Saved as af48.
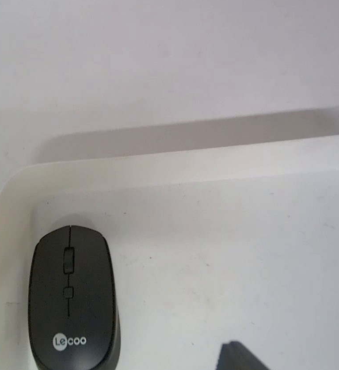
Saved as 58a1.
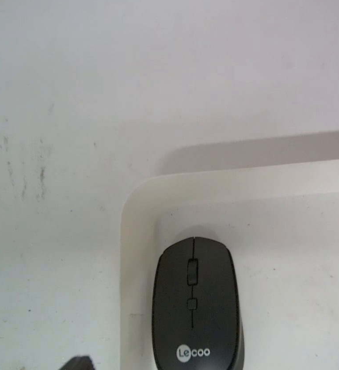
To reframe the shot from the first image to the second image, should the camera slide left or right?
Left.
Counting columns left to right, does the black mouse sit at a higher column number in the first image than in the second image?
No.
